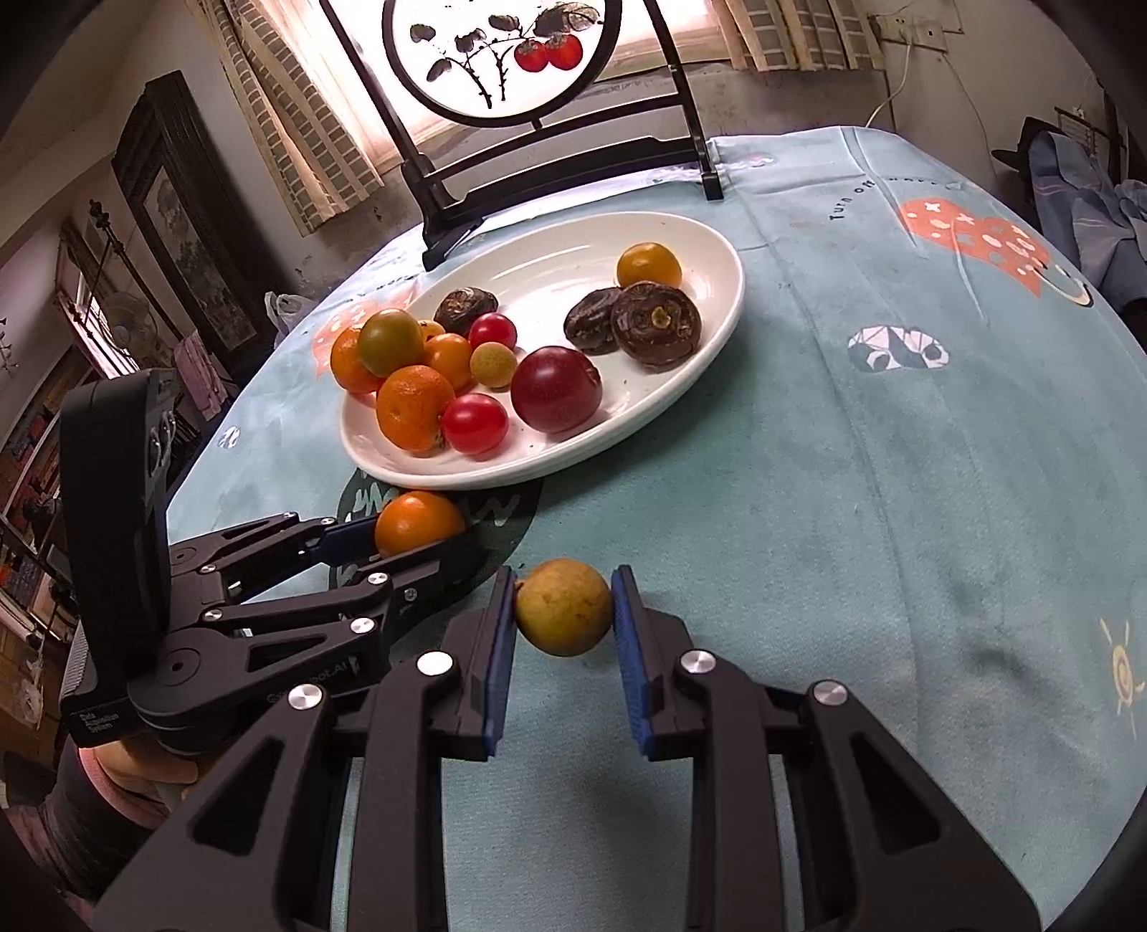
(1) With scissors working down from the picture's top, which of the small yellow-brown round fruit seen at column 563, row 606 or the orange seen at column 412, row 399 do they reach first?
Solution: the orange
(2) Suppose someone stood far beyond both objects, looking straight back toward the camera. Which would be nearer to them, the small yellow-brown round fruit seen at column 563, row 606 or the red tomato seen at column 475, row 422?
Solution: the red tomato
